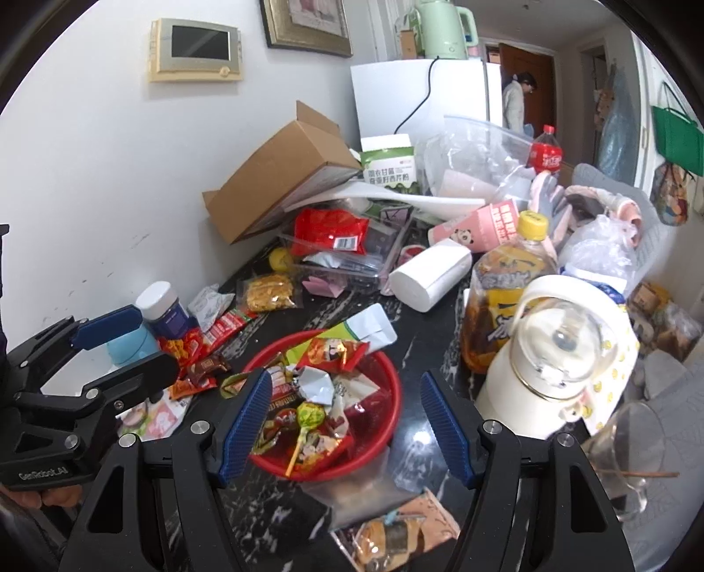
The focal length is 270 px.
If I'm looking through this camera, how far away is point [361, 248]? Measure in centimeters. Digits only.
45.0
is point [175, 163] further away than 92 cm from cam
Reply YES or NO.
NO
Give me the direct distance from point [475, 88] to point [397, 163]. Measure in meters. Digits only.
0.448
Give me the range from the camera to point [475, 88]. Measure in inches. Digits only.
22.8
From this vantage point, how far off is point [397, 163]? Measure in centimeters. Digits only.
56.9
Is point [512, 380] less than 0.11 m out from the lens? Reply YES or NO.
NO
